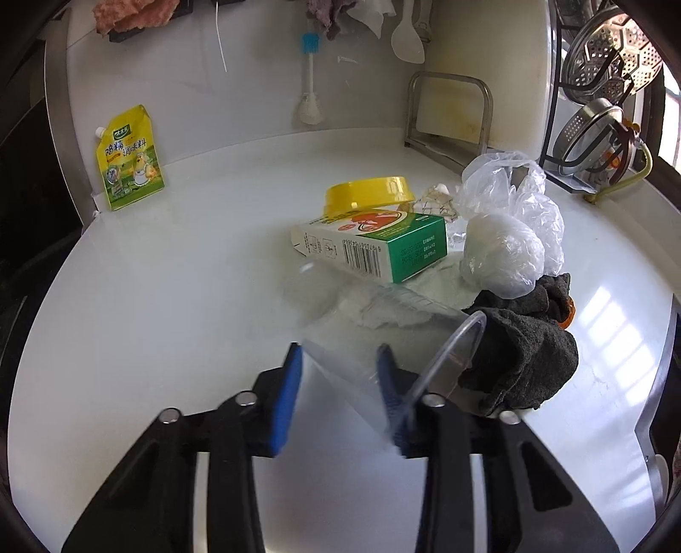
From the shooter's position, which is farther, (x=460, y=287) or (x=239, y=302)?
(x=239, y=302)

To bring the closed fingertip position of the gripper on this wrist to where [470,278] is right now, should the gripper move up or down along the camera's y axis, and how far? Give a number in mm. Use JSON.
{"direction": "up", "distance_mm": 38}

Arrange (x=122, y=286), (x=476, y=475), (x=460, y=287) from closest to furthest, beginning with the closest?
(x=476, y=475), (x=460, y=287), (x=122, y=286)

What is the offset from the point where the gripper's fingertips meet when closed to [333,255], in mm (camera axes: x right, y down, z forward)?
(-5, -55, 44)

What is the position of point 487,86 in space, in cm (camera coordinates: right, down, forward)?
(20.5, -27.7, 24.0)

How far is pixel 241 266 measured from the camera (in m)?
0.213

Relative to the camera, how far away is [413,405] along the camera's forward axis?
0.077 m

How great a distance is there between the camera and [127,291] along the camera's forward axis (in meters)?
0.191

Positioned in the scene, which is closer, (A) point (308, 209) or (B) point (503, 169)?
(B) point (503, 169)

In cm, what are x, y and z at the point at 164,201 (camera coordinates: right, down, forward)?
(-28.1, -13.2, 33.2)

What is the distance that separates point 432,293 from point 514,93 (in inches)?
12.29

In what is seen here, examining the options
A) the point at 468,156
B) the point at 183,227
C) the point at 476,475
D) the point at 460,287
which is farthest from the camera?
the point at 468,156

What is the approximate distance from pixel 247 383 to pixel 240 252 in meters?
0.130

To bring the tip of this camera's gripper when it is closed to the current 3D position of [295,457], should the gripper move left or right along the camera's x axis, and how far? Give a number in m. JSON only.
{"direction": "left", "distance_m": 0.022}

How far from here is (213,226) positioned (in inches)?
10.37

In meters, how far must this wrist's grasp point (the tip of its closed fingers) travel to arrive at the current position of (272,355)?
0.048

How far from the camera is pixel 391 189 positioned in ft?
0.570

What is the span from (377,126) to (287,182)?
0.842 ft

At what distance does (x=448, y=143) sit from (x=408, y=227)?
36.1 centimetres

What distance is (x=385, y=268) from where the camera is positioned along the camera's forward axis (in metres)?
0.142

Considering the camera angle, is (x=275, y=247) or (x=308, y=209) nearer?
(x=275, y=247)

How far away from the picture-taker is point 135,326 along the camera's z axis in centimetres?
16.3

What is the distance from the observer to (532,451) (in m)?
0.048

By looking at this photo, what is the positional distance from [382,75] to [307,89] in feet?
0.485

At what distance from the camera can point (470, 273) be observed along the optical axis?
0.398 feet

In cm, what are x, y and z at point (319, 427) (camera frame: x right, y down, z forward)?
(-1.1, 7.4, 12.1)

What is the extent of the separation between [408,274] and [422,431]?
9.4 cm
